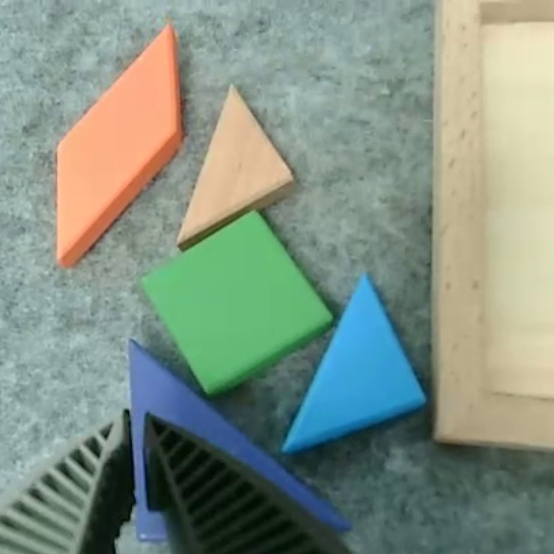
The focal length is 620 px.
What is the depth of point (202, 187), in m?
0.163
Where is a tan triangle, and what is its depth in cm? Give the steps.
Position in the image: (233, 169)
Edge pixels: (201, 165), (285, 195)
Span in pixels = √((285 - 201)² + (195 - 165)²) = 89 px
Physical span ≈ 2.4 cm
Depth = focal length × physical span / span in pixels = 620 × 2.4 / 89 = 16.7 cm
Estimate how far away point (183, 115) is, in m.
0.175
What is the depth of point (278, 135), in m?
0.170
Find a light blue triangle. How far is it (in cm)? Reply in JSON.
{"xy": [355, 376], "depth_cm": 13.7}
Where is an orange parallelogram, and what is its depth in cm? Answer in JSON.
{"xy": [117, 143], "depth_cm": 17.2}
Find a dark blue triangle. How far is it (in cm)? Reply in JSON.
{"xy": [202, 421], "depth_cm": 13.7}
